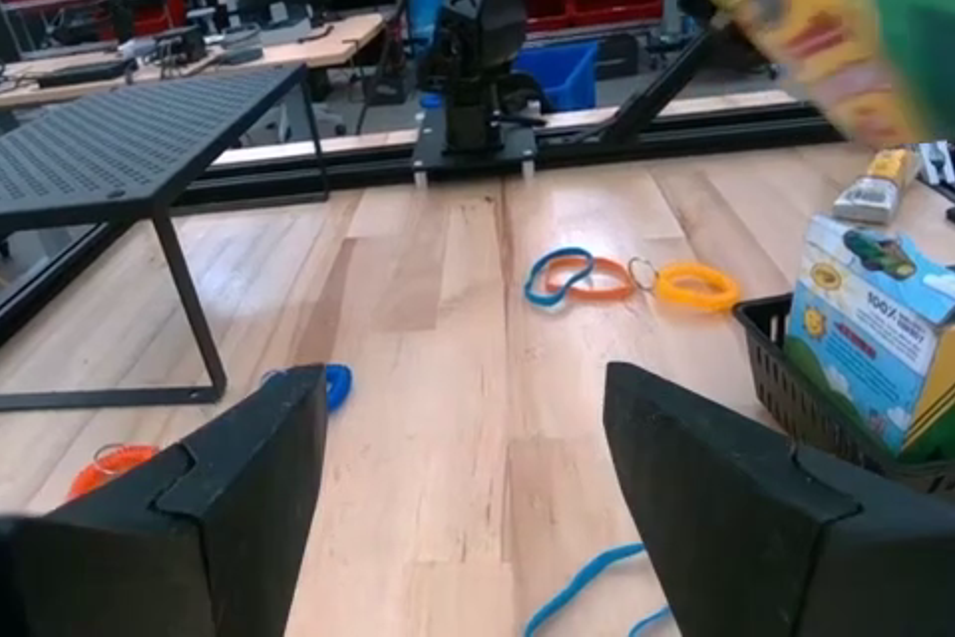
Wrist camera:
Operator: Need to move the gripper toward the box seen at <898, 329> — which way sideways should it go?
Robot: right
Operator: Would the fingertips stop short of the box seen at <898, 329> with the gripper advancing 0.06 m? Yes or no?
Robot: Yes
